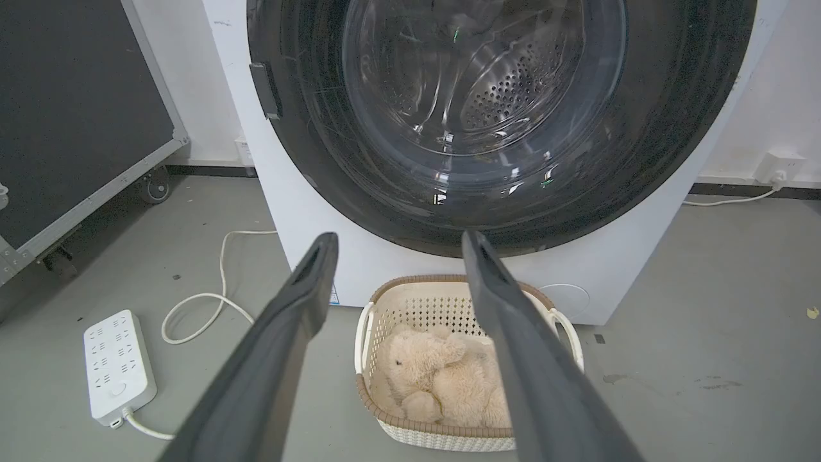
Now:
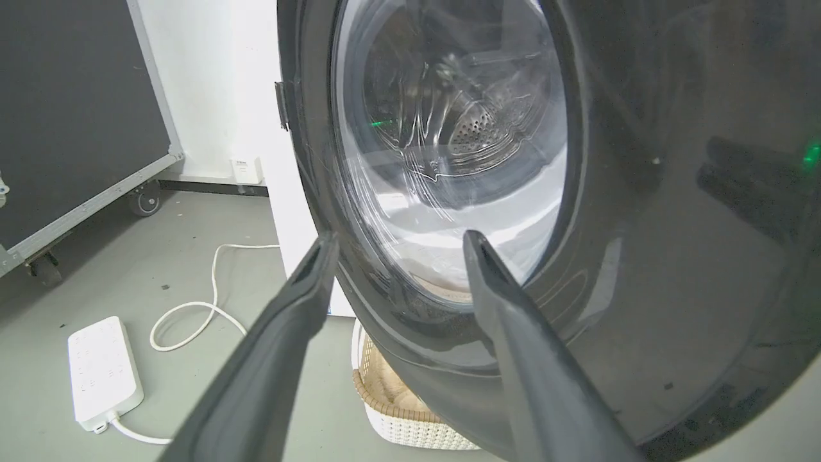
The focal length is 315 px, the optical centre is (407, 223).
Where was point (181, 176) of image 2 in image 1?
[189, 160]
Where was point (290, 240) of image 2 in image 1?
[289, 233]
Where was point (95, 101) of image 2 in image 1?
[90, 89]
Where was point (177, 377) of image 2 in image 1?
[188, 371]
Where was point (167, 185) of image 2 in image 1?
[175, 170]
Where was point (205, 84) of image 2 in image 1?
[201, 63]
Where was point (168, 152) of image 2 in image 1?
[172, 137]
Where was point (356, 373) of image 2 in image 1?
[360, 378]
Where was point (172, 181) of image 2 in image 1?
[181, 166]
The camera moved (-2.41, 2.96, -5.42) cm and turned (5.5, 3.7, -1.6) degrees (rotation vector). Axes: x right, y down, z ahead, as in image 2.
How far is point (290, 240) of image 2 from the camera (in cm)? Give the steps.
Same point in image 1: (289, 233)
Lens distortion: small
Without the rotation = (289, 233) rotated by (-5.5, -3.7, 1.6) degrees = (264, 260)
Parallax in x = 264 - 290 = -26 px
Pixels from centre = 264 - 407 = -143 px
Depth = (focal length * move right - pixels from centre * move ahead) / parallax = (315 * (-2.41) - (-143) * (-5.42)) / (-26) = (-759.15 - 775.06) / (-26) = -1534.21 / (-26) = 59.0 cm
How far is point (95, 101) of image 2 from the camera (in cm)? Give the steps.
Same point in image 1: (90, 89)
Lens distortion: too large to triangulate
Depth by eye ≈ 79.4 cm
